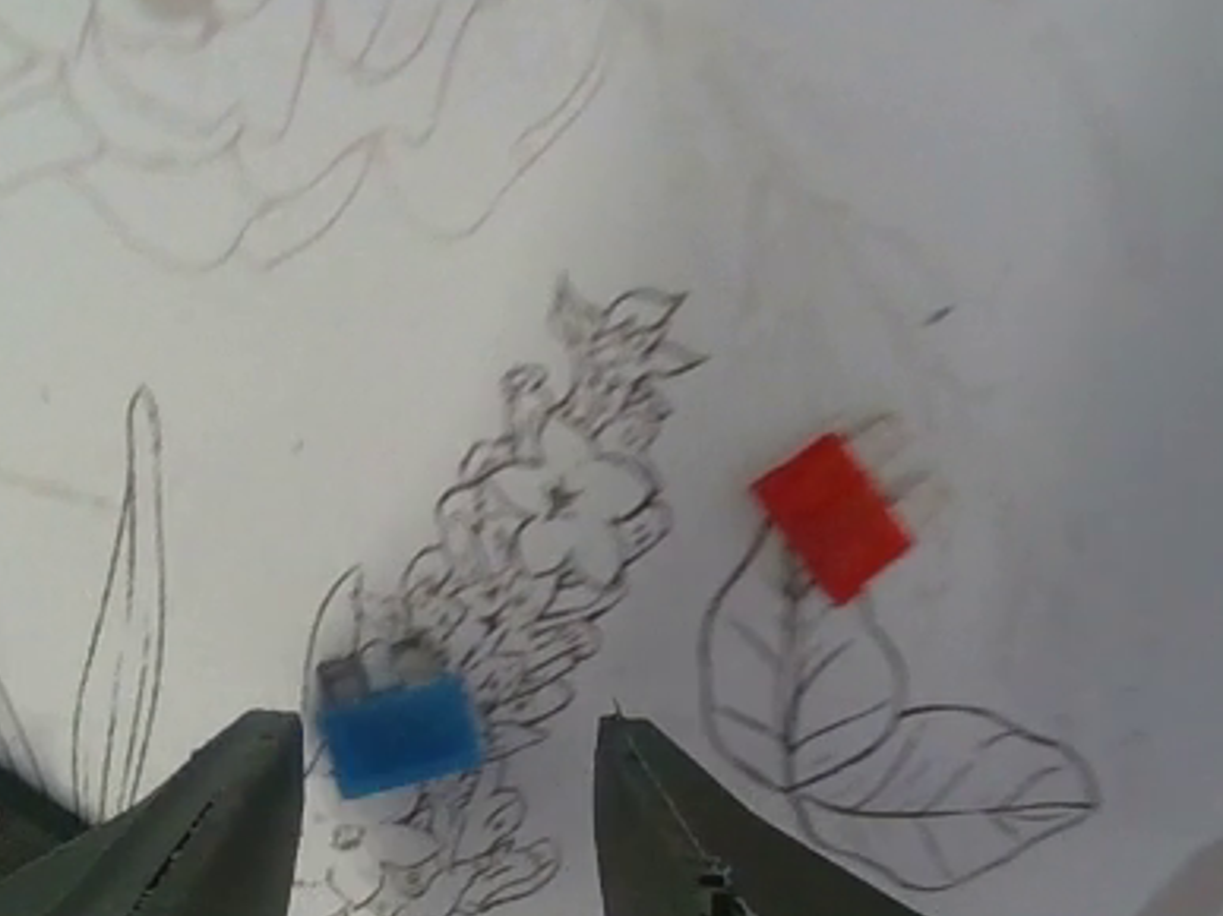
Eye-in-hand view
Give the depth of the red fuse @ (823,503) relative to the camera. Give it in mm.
148 millimetres.

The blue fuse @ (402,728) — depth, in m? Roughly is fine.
0.16 metres.

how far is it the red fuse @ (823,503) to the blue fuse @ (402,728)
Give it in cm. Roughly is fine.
6 centimetres.

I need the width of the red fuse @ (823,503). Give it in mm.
12 millimetres.

